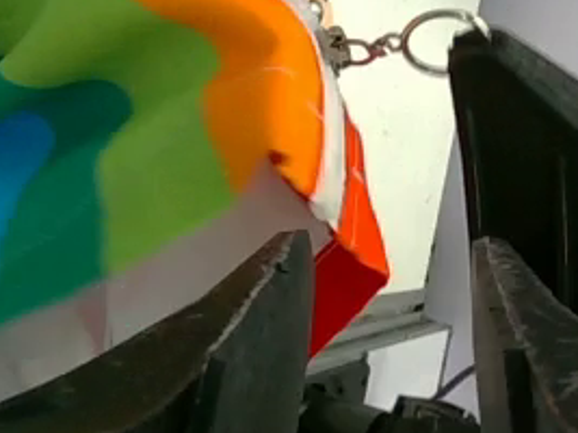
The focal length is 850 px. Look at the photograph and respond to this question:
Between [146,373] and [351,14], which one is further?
[351,14]

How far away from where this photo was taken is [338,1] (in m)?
0.55

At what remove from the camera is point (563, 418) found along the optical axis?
0.224 feet

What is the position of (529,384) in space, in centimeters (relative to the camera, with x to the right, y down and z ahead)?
(2.4, 1.7, 8.2)

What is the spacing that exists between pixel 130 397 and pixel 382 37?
53.1 centimetres

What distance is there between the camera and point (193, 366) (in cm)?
9.2

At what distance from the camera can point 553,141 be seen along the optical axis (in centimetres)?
19.7

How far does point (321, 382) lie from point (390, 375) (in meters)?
0.14

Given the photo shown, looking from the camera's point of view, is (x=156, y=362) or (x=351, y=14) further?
(x=351, y=14)

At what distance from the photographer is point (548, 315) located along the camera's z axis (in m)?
0.10

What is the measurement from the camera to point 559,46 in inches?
31.46

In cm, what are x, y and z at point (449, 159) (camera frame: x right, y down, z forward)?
(14.9, -5.3, 77.5)

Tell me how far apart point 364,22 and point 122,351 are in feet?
1.69

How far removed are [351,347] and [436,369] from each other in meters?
0.20

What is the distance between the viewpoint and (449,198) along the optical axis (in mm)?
832

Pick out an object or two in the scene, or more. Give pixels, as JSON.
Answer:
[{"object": "jacket", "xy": [72, 61]}]

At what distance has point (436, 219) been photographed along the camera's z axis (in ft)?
2.55
